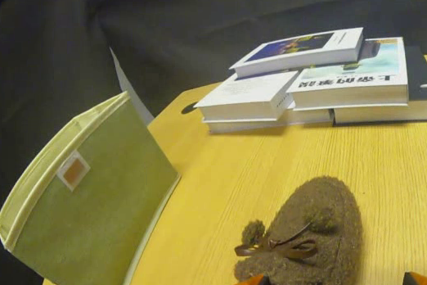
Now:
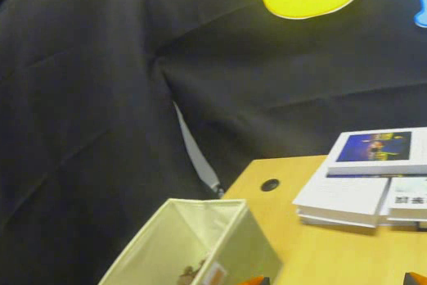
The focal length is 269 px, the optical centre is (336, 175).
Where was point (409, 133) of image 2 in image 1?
[330, 34]
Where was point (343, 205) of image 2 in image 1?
[243, 99]
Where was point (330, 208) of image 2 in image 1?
[228, 103]
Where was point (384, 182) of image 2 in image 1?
[293, 74]
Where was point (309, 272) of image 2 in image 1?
[204, 180]
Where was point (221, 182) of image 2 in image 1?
hidden
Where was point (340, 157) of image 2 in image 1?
[251, 58]
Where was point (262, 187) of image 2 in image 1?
[182, 110]
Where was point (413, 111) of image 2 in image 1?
[343, 26]
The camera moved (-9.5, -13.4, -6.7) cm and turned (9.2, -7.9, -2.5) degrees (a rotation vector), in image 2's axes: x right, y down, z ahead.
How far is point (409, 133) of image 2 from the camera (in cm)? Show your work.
Match in image 1: (330, 34)
Lens distortion: too large to triangulate
Estimated depth ≈ 59.6 cm
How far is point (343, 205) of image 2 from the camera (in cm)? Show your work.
Match in image 1: (243, 99)
Lens distortion: too large to triangulate
Estimated depth ≈ 47.5 cm
